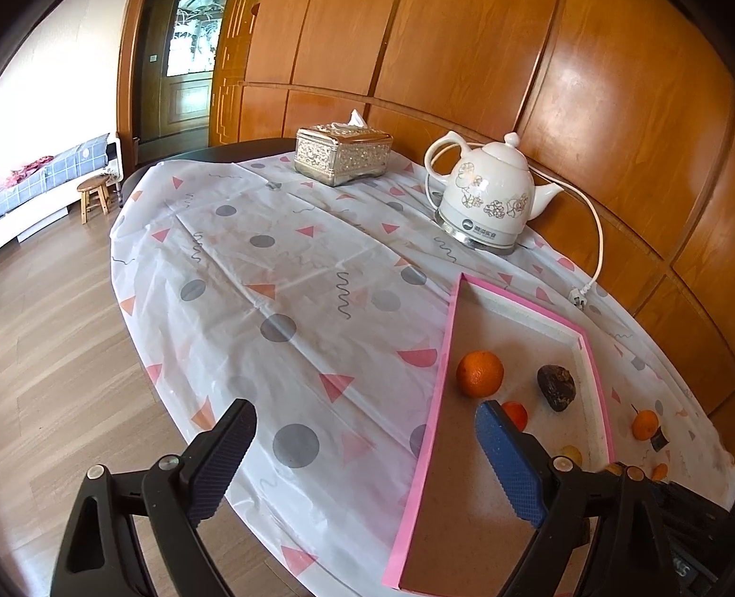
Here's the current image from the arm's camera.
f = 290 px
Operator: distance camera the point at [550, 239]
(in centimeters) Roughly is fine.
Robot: around 48 centimeters
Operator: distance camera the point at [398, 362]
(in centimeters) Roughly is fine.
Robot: around 24 centimeters
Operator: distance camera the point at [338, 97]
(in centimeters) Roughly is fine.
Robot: around 68 centimeters
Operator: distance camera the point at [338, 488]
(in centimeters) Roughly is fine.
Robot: around 15 centimeters
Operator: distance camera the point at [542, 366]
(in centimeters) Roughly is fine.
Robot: around 27 centimeters
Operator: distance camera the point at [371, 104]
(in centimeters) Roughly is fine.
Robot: around 63 centimeters
